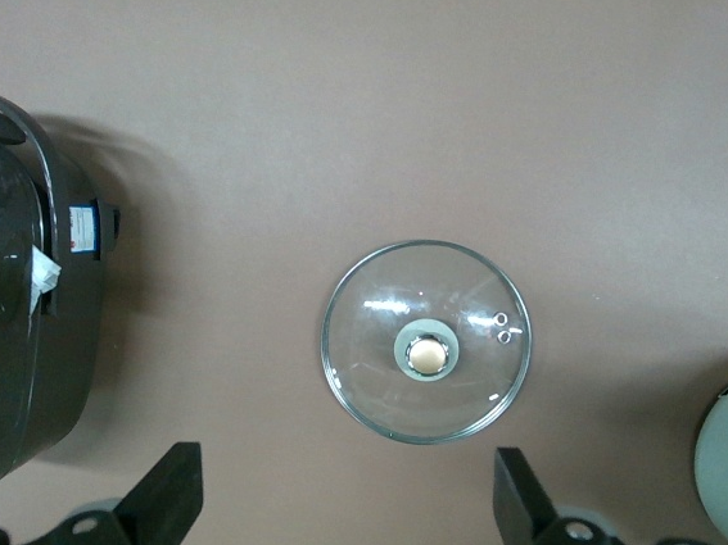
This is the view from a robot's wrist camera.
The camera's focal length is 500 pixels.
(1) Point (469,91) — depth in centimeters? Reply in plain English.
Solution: The depth is 54.4 centimetres.
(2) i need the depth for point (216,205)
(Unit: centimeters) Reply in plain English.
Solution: Roughly 57.5 centimetres.
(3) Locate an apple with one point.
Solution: I can't spot any apple.
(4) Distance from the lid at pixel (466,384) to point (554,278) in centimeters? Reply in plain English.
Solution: roughly 15.5 centimetres
